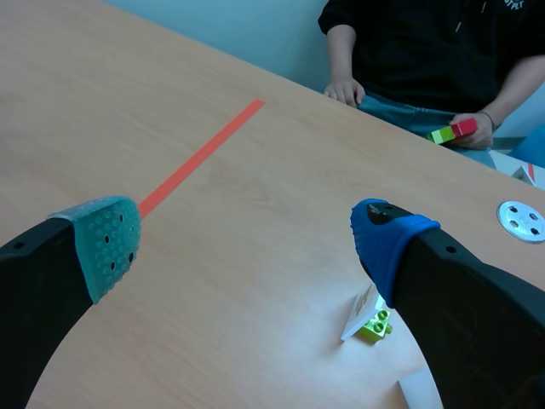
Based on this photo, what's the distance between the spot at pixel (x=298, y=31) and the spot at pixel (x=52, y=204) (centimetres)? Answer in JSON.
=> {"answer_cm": 90.7}
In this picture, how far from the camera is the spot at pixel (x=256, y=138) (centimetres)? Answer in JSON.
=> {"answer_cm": 54.6}
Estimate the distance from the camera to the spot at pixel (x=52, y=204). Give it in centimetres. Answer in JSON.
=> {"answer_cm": 42.5}
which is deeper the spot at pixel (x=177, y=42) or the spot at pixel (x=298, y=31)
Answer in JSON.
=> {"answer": "spot at pixel (x=298, y=31)"}
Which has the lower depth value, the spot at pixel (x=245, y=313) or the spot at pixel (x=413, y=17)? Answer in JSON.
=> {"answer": "spot at pixel (x=245, y=313)"}
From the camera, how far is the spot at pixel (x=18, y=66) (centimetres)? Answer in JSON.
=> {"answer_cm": 58.9}
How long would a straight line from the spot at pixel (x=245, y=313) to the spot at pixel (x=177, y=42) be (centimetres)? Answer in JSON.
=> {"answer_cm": 59.4}
